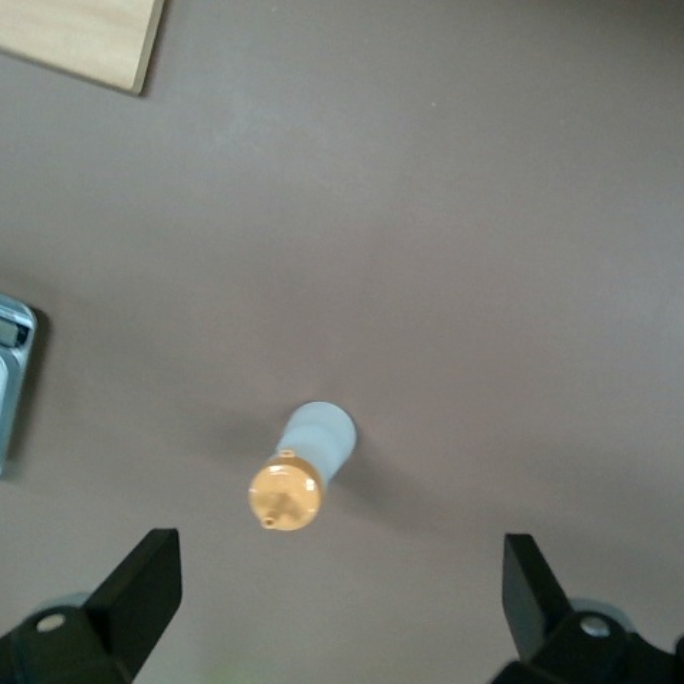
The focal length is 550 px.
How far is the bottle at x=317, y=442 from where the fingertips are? ~30.7 centimetres.
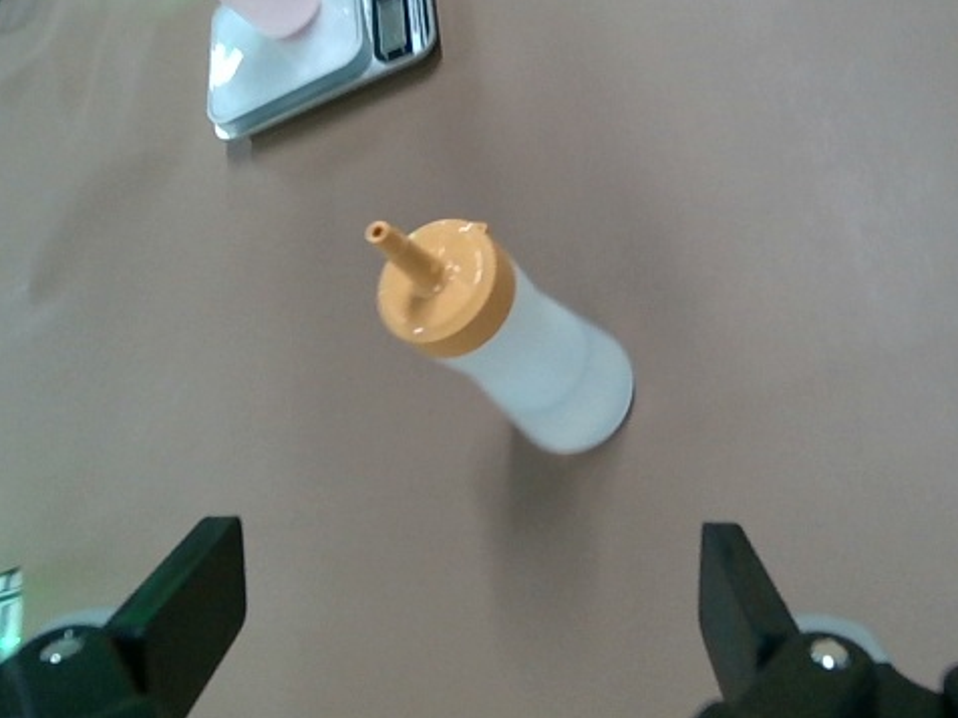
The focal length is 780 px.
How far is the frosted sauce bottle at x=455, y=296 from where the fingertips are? ~13.7 centimetres.
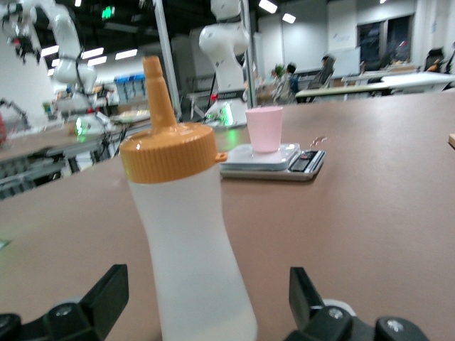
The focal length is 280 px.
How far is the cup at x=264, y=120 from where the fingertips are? ~39.8 centimetres.
